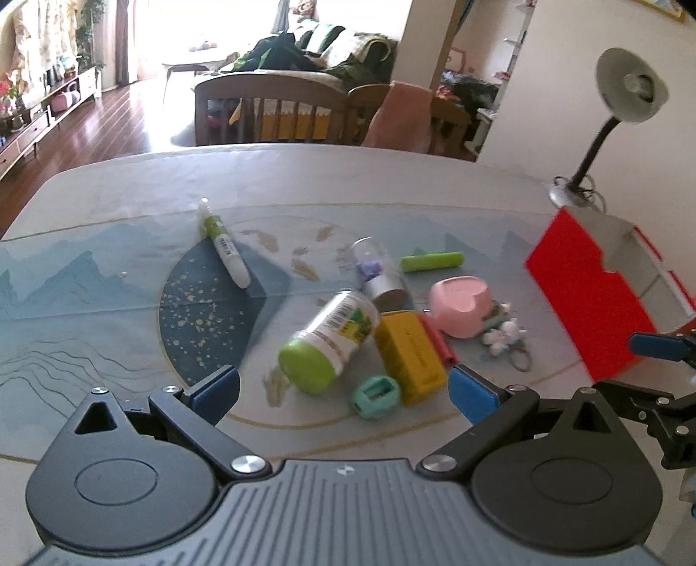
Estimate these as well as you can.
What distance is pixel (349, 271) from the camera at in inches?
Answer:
The range from the camera to pixel (349, 271) is 12.8 inches.
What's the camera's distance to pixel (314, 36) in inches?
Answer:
From the lens, pixel (314, 36) is about 92.3 inches away.
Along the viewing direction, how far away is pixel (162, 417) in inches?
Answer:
Pixel (162, 417) lies at roughly 3.0 inches from the camera.
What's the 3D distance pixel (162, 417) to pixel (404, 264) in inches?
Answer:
The vector from pixel (162, 417) to pixel (404, 264) has a length of 11.4 inches.
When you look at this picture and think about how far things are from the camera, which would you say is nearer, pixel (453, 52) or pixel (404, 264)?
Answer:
Depth-wise, of pixel (453, 52) and pixel (404, 264), the nearer is pixel (404, 264).
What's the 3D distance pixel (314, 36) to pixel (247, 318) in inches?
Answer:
Straight-line distance, pixel (314, 36) to pixel (247, 318): 124.2 inches.
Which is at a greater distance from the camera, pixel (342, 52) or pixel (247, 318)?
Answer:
As for pixel (342, 52) and pixel (247, 318), the farther away is pixel (342, 52).
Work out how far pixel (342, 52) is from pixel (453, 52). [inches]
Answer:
The 3D distance between pixel (342, 52) and pixel (453, 52) comes to 132.3 inches.
